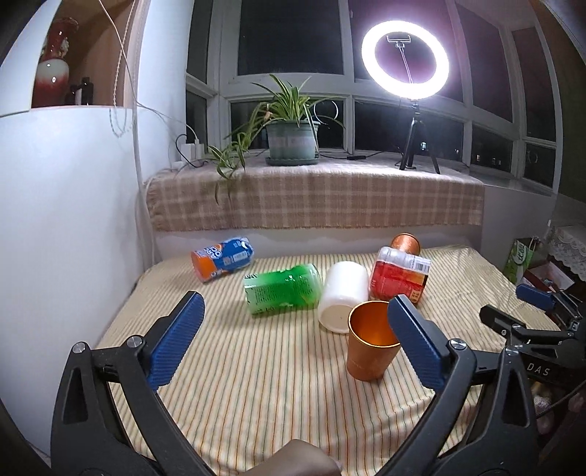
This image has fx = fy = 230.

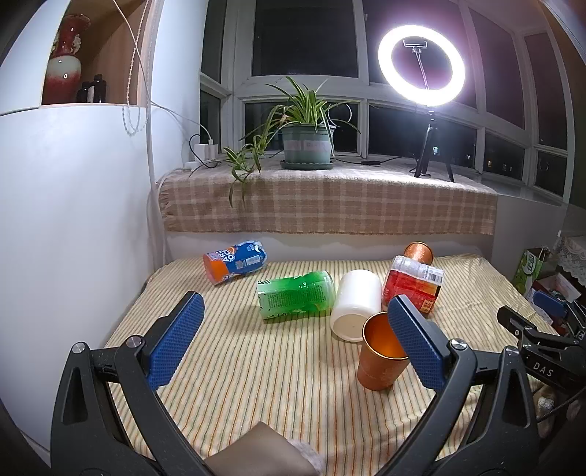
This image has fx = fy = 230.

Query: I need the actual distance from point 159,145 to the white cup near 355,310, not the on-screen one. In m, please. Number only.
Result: 0.575
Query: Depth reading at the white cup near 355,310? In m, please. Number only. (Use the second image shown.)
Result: 0.271
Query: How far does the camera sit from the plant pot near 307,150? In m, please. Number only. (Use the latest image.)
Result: 0.534
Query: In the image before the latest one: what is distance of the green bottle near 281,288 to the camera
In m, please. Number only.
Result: 0.331
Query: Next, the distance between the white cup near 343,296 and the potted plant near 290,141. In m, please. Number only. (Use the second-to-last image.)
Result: 0.405
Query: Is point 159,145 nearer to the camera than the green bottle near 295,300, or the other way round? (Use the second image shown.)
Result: green bottle near 295,300
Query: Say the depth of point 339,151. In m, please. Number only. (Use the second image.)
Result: 1.184
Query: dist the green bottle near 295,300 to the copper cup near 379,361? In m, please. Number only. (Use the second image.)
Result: 0.167
